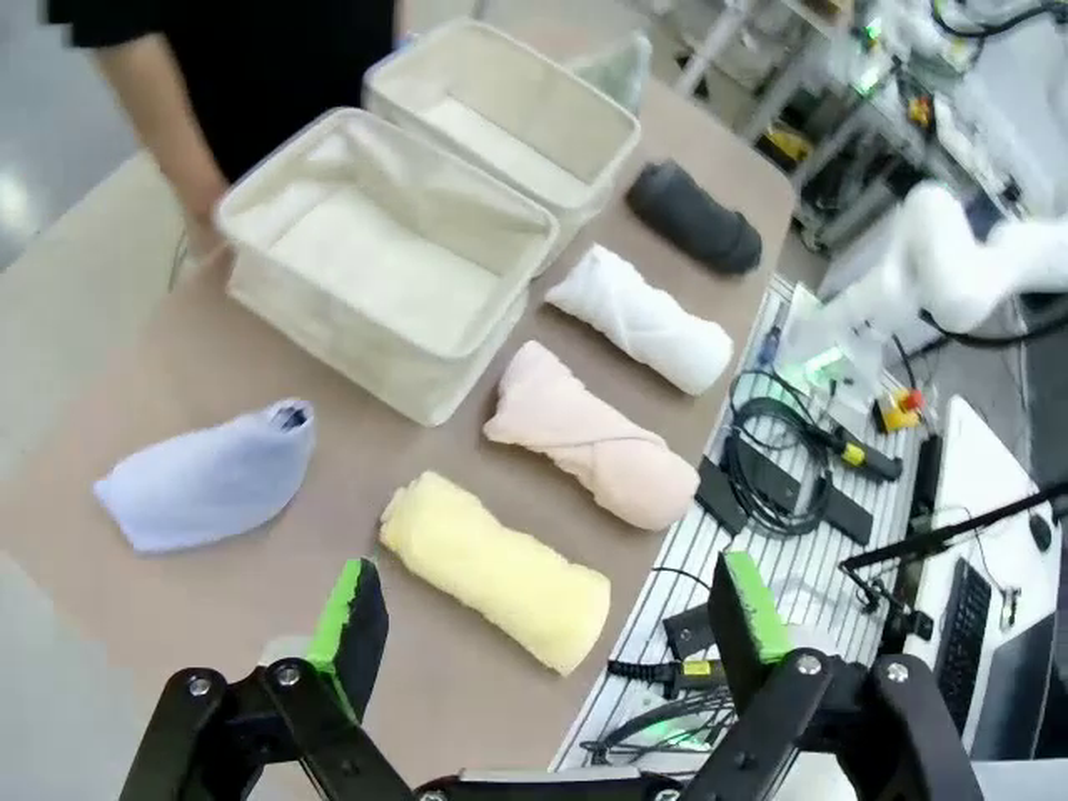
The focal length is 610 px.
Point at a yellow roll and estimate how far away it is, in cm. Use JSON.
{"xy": [543, 599], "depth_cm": 50.6}
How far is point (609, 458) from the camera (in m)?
0.579
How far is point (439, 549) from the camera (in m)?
0.494
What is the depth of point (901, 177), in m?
1.916
